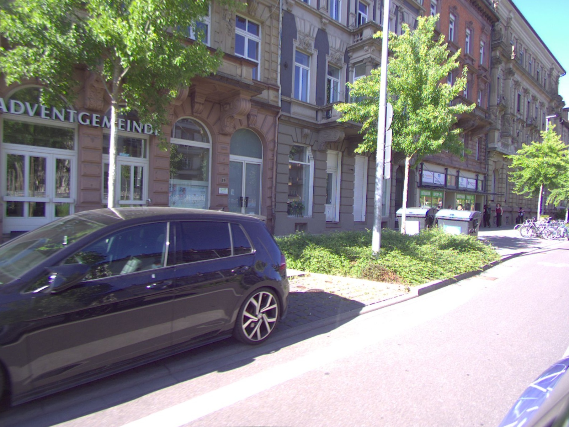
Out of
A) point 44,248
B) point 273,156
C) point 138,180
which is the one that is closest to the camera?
point 44,248

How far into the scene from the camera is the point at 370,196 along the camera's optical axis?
1902cm

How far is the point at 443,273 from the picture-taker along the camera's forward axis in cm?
789

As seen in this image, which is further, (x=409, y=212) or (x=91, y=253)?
(x=409, y=212)

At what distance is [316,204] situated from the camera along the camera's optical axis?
16077 mm

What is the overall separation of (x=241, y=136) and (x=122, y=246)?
983 cm

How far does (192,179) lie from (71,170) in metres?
3.81

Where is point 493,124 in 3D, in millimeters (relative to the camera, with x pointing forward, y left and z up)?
(30979, -17456, 7186)

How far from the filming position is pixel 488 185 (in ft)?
101

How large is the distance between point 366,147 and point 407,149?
1.41 meters

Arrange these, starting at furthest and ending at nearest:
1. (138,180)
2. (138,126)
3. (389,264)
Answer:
1. (138,180)
2. (138,126)
3. (389,264)

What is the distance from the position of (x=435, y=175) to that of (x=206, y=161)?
17057 mm

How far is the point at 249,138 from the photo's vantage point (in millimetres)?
13683

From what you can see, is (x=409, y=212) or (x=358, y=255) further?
(x=409, y=212)

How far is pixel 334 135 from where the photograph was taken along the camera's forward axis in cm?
1543

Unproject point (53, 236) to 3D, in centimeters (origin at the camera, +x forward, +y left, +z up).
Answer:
(292, 201, -19)

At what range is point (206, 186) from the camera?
1260cm

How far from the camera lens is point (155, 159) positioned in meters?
10.7

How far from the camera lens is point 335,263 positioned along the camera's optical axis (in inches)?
314

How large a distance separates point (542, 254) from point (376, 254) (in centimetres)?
896

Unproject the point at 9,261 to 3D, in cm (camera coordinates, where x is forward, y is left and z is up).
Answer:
(260, 215, -36)

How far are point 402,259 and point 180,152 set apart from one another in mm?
10272

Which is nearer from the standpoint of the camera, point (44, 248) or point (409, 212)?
point (44, 248)
